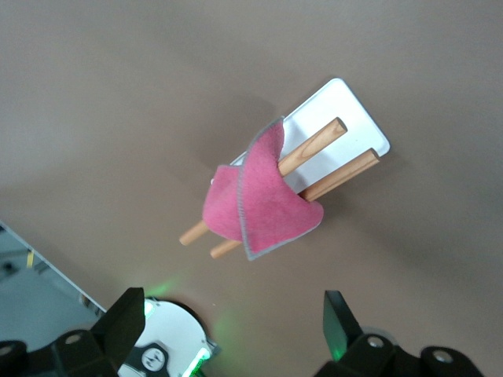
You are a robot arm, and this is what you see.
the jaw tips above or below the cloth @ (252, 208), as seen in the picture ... below
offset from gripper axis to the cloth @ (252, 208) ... right by 9 millimeters, up by 34 millimeters
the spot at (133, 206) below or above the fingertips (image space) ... above
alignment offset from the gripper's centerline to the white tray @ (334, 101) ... right by 104 millimeters, up by 150 millimeters
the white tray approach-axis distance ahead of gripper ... 204 millimeters
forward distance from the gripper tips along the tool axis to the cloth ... 138 millimeters
